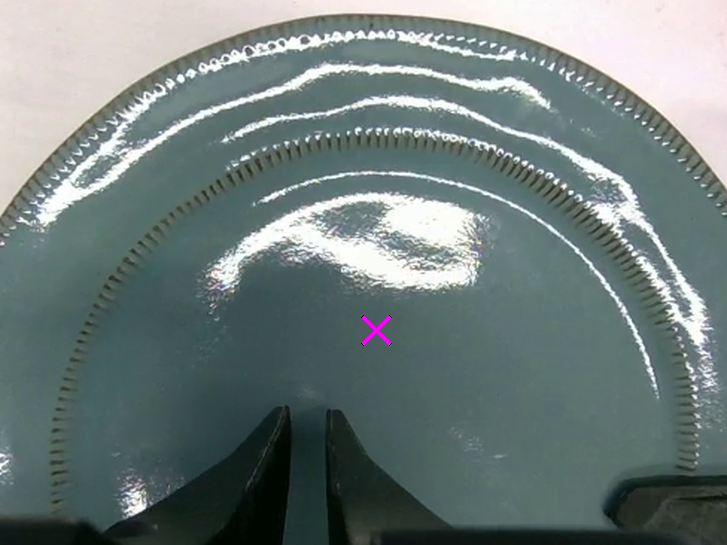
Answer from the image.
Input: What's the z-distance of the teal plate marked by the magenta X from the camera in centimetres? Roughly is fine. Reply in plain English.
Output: From the lens, the teal plate marked by the magenta X is about 14cm away.
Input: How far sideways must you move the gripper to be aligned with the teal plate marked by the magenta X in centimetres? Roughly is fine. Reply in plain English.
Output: Measured left/right from the fingertips, the teal plate marked by the magenta X sits 2cm to the right.
